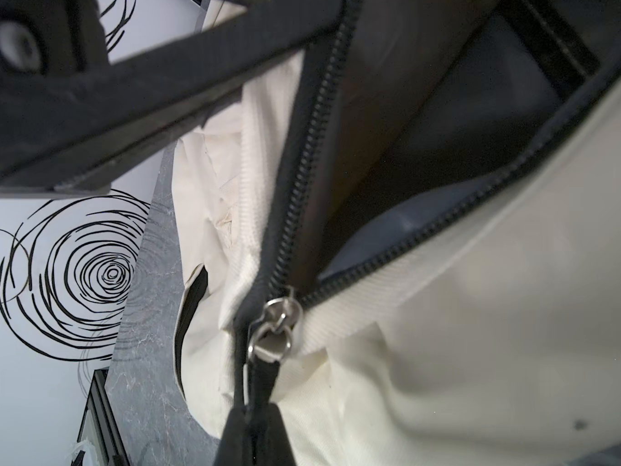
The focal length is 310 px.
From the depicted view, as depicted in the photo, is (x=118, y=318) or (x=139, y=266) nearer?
(x=139, y=266)

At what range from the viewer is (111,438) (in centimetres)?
40.8

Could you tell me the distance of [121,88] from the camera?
0.054 m

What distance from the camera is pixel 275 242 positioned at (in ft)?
0.251

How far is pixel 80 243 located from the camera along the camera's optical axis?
0.493 metres

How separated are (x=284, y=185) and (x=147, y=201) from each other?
0.591m

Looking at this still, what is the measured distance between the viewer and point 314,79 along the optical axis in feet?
0.223

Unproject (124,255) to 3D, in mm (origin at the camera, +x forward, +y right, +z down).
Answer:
(546, -367, 42)

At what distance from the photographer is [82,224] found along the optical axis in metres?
0.492

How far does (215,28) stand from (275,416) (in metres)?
0.089

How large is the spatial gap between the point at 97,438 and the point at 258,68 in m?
0.620

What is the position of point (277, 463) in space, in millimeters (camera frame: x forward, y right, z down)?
(66, -8, 48)

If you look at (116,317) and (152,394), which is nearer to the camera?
(152,394)

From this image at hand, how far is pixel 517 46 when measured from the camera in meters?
0.142

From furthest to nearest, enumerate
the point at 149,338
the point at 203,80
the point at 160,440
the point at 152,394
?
1. the point at 149,338
2. the point at 152,394
3. the point at 160,440
4. the point at 203,80

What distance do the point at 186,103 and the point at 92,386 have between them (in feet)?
2.209

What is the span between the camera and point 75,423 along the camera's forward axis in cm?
51.2

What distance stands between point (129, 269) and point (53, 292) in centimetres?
13.3

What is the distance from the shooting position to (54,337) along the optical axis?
18.73 inches

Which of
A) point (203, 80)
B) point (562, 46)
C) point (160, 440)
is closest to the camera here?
point (203, 80)

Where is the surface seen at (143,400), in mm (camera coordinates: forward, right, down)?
(364, -221, 208)

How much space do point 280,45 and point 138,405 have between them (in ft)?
1.515

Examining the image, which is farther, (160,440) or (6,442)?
(6,442)
